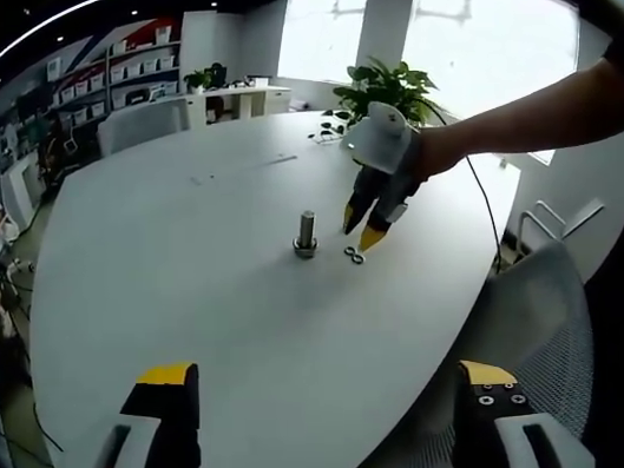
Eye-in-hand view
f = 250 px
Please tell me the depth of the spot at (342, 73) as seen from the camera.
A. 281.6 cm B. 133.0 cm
A. 281.6 cm
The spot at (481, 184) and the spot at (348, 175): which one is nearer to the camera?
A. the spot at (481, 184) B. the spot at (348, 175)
B. the spot at (348, 175)
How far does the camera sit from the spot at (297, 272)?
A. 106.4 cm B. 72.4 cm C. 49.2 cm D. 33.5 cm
D. 33.5 cm
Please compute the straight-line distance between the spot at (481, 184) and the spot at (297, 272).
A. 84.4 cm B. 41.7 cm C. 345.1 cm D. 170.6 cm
A. 84.4 cm
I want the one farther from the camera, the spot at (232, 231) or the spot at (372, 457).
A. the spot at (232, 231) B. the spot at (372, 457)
A. the spot at (232, 231)
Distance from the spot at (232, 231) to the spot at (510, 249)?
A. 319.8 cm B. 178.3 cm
B. 178.3 cm
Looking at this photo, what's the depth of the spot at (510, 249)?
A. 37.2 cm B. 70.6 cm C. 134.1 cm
C. 134.1 cm
